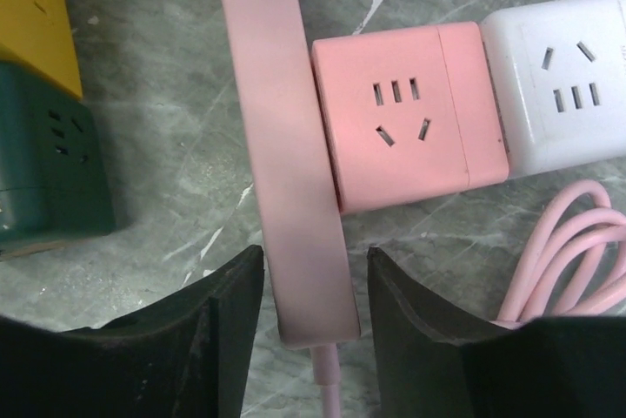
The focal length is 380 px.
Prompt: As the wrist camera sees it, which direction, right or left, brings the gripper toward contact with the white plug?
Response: right

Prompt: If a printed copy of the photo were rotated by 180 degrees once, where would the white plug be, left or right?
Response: left

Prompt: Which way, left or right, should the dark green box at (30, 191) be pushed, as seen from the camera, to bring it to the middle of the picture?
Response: right

